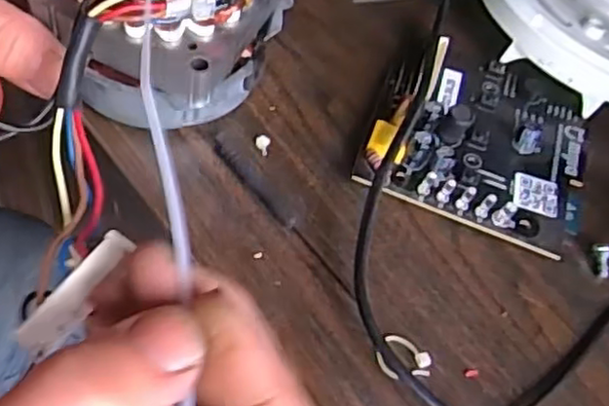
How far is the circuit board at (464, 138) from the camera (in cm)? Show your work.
Endpoints: (376, 106), (583, 186)
Real size ≈ 8.3 cm
Apparent size = √((583 - 376)² + (186 - 106)²) = 222 px
Focal length ≈ 670 px
Depth = focal length × real size / apparent size = 670 × 8.3 / 222 = 25.0 cm
